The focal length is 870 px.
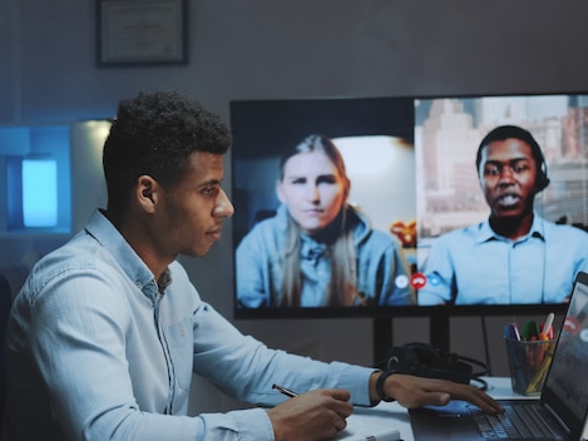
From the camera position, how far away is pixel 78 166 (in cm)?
310

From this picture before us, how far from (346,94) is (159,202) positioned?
184 centimetres

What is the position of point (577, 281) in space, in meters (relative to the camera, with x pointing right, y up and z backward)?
(0.54, -0.12, -1.67)

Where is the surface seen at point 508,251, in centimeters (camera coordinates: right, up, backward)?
(61, -9, -247)

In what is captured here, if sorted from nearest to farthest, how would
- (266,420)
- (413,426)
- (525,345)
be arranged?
1. (266,420)
2. (413,426)
3. (525,345)

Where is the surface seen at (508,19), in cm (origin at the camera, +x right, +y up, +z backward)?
(78, 73, -314)

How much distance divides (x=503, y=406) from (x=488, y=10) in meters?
1.89

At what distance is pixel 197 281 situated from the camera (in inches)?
126

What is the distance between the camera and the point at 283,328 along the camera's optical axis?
322cm

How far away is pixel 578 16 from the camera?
3.12m

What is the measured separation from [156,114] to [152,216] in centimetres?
17

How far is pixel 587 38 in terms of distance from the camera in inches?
122

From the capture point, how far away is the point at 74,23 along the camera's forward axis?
335cm

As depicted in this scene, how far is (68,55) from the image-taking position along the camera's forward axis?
11.0ft

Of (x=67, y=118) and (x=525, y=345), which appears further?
(x=67, y=118)

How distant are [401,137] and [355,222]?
0.28m

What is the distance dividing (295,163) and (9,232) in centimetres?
120

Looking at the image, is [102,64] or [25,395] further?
[102,64]

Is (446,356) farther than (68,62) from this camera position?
No

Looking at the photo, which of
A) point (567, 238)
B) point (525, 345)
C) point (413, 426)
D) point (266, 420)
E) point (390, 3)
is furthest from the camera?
point (390, 3)

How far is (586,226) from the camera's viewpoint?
8.19 feet

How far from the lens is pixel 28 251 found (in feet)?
10.7

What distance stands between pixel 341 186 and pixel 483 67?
3.11 ft
